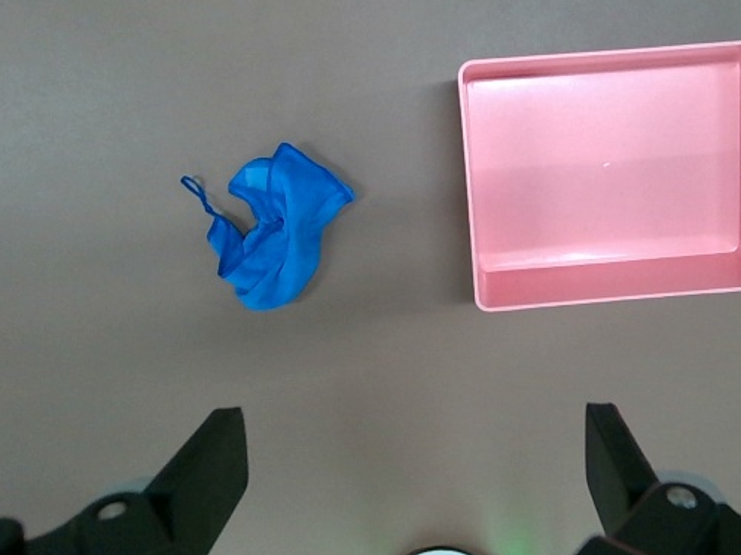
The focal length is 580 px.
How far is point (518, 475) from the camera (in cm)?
70.5
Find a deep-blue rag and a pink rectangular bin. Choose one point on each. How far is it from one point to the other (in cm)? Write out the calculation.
Deep-blue rag: at (293, 195), depth: about 60.5 cm
Pink rectangular bin: at (634, 173), depth: about 63.9 cm
Difference in the image plane: about 36.9 cm
Depth difference = 63.9 - 60.5 = 3.4 cm
Straight-line distance = sqrt(difference in the image plane^2 + depth difference^2) = sqrt(36.9^2 + 3.4^2) = 37.1 cm
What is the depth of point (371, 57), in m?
0.619
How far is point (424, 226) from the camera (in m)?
0.652
